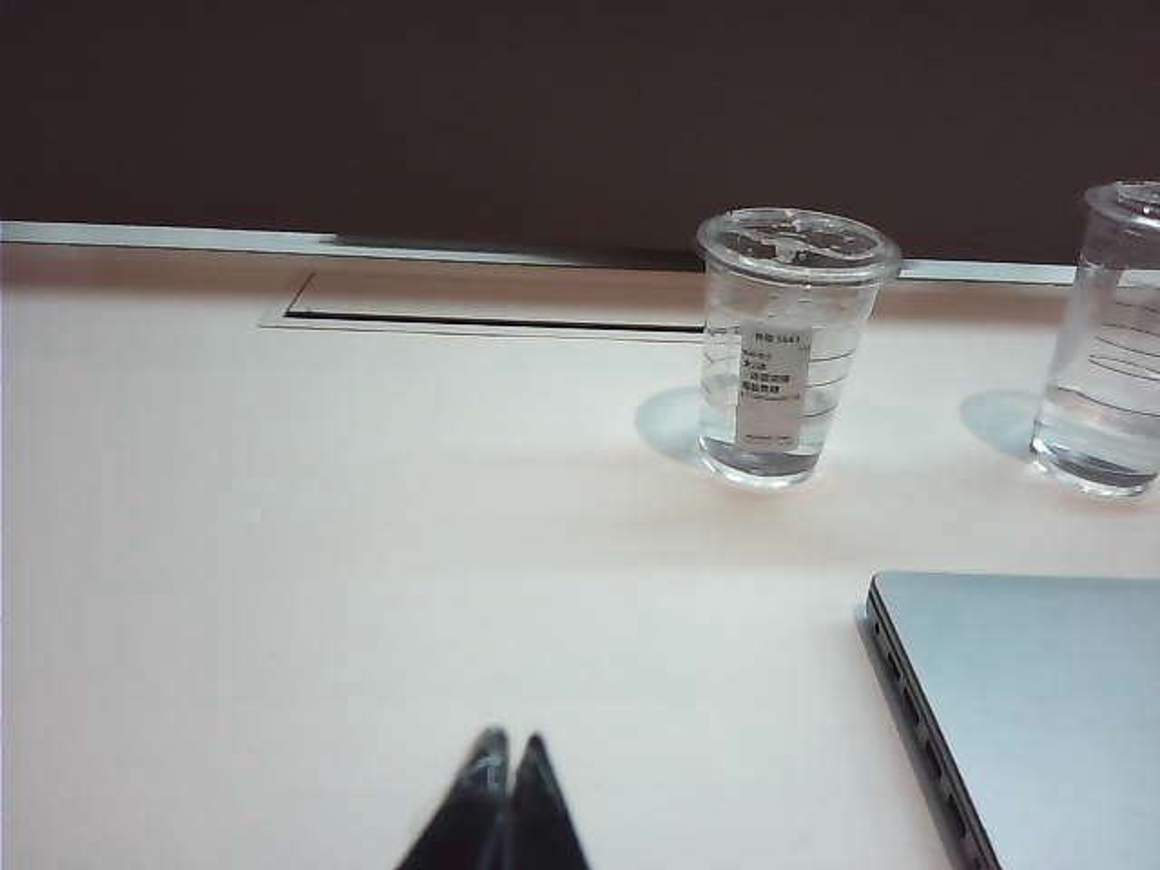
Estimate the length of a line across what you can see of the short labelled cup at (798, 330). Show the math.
Physical size: about 14.1 cm
Edge pixels: (798, 209), (798, 481)
Apparent size = 481 - 209 = 272 px
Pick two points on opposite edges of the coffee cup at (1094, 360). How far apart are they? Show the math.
Physical size: about 16.1 cm
Edge pixels: (1094, 189), (1094, 493)
Apparent size = 493 - 189 = 304 px
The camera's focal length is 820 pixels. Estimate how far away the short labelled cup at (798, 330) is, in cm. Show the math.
Distance = focal length * physical size / apparent size = 820 * 14.1 / 272 = 42.5 cm
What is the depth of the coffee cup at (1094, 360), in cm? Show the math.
Distance = focal length * physical size / apparent size = 820 * 16.1 / 304 = 43.4 cm
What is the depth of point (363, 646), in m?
0.319
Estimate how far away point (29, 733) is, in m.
0.275
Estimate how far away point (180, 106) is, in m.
0.606
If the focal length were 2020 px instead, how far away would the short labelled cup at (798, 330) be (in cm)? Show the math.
Distance = focal length * physical size / apparent size = 2020 * 14.1 / 272 = 104.7 cm
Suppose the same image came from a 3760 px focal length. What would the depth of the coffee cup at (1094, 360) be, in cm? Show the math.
Distance = focal length * physical size / apparent size = 3760 * 16.1 / 304 = 199.1 cm
